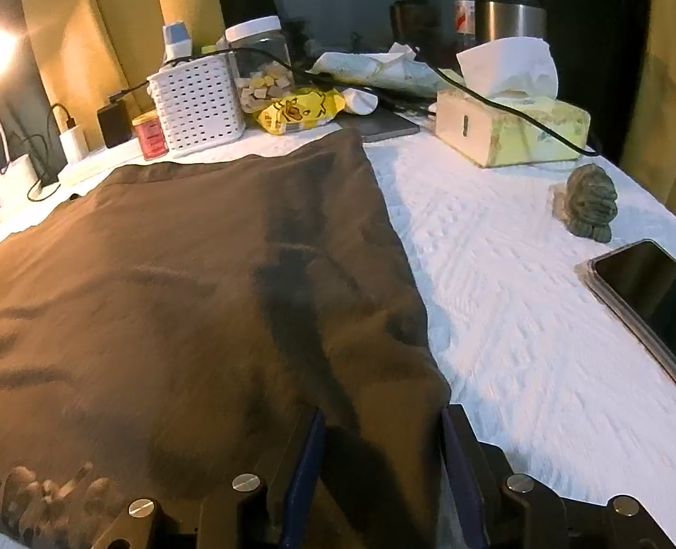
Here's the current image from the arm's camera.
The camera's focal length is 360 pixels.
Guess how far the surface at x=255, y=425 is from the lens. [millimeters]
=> 120 millimeters
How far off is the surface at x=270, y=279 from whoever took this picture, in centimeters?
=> 17.8 centimeters
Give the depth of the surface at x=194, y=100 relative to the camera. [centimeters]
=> 36.8 centimeters
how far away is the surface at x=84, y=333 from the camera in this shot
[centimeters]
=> 16.8 centimeters
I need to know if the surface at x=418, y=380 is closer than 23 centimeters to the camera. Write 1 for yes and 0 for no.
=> 1
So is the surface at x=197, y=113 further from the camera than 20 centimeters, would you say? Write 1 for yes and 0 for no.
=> 1
